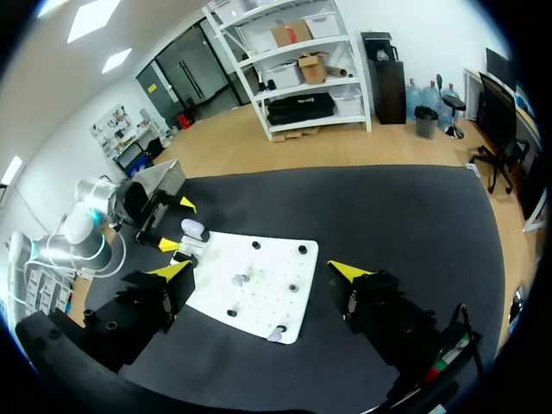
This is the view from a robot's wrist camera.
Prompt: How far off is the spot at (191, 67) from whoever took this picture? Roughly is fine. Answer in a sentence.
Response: Seen from the camera, the spot at (191, 67) lies at a depth of 10 ft.

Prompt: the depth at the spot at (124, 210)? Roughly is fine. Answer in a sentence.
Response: In camera coordinates, the spot at (124, 210) has a depth of 1 ft.

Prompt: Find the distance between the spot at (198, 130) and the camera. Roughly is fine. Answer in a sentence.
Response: The spot at (198, 130) appears at a camera distance of 11 ft.

